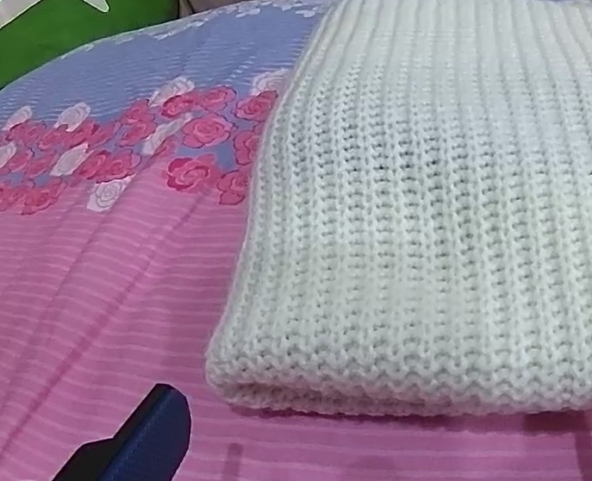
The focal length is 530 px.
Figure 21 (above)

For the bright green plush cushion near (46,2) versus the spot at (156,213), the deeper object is the bright green plush cushion near (46,2).
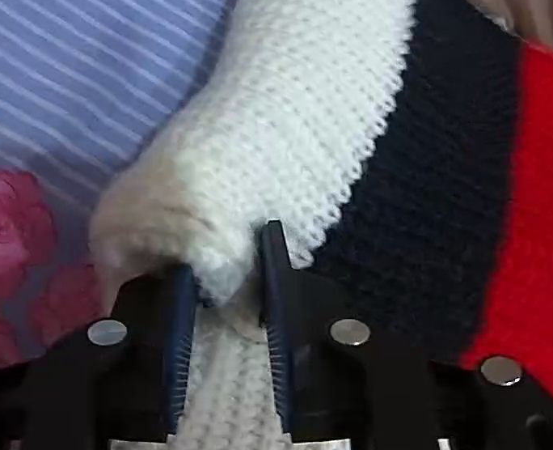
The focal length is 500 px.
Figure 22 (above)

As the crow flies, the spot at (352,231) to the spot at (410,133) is 36 millimetres.
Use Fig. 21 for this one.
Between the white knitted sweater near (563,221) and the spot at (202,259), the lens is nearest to the white knitted sweater near (563,221).
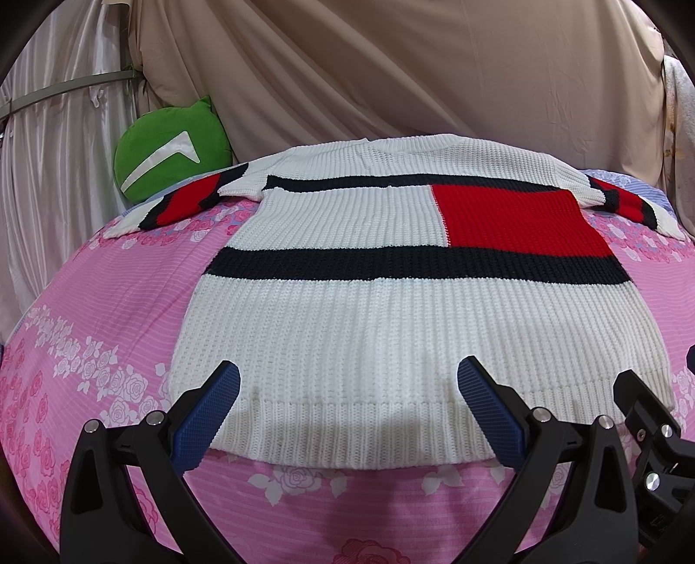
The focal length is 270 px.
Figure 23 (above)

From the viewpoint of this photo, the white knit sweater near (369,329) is 169 millimetres away.
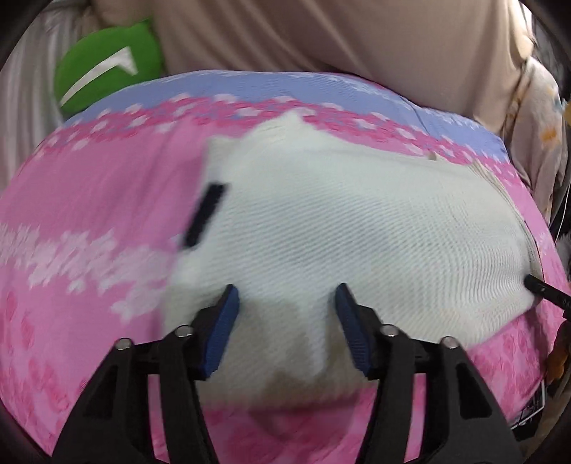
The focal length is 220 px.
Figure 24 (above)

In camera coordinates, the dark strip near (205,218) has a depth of 130 millimetres.
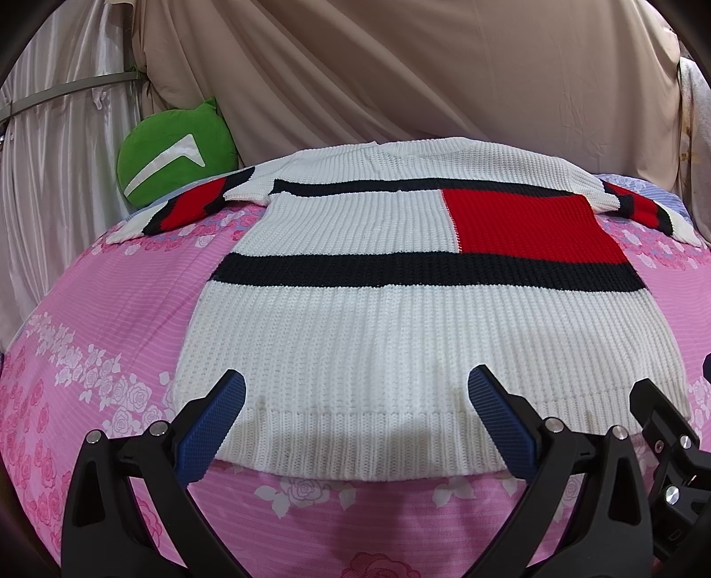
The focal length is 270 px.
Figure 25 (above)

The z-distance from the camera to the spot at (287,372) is 156 millimetres.
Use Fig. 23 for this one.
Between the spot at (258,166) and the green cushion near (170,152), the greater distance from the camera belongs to the green cushion near (170,152).
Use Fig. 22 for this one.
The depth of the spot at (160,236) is 100 millimetres.
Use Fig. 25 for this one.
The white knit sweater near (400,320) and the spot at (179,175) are 693 millimetres apart.
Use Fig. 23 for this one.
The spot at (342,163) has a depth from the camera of 411 millimetres.
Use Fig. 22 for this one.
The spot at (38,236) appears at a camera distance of 111 millimetres.
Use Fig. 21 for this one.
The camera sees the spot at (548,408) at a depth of 124 millimetres.
